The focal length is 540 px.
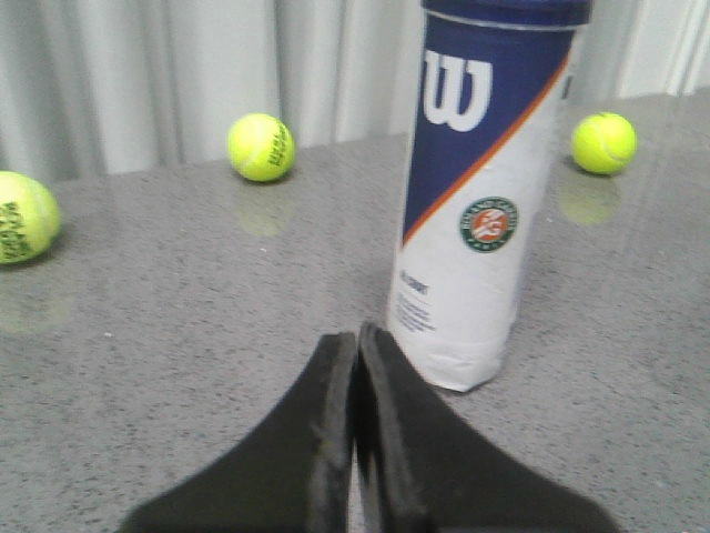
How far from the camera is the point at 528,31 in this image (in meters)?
0.214

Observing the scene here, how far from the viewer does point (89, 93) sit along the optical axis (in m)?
0.529

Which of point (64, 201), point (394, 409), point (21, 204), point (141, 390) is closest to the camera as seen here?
point (394, 409)

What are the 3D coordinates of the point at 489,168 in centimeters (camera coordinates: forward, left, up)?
(24.2, -5.9, 3.3)

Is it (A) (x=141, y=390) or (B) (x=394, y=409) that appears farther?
(A) (x=141, y=390)

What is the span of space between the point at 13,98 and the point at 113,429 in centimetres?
35.0

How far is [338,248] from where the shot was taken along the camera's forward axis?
0.457 meters

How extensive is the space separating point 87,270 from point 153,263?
4.7cm

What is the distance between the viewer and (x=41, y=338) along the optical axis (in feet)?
1.136

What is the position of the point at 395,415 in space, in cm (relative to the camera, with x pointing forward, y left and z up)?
(8.2, -0.6, -2.6)

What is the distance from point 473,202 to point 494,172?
0.017 meters

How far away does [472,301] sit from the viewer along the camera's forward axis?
274mm

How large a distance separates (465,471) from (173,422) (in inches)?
10.29

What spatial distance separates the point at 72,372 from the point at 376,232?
0.853ft

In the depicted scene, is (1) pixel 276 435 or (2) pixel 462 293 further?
(2) pixel 462 293

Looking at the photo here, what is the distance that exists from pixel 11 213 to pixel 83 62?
0.199 metres

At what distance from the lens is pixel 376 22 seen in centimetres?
61.9

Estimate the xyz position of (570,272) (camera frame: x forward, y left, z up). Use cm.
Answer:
(44.1, -17.3, -2.5)

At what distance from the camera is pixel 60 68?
1.681 feet

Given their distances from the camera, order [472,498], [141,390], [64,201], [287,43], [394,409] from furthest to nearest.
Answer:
[287,43] > [64,201] > [141,390] > [394,409] > [472,498]

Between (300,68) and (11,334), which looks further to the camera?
(300,68)

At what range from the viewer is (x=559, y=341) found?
36.5cm

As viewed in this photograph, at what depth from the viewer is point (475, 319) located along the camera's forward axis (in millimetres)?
280
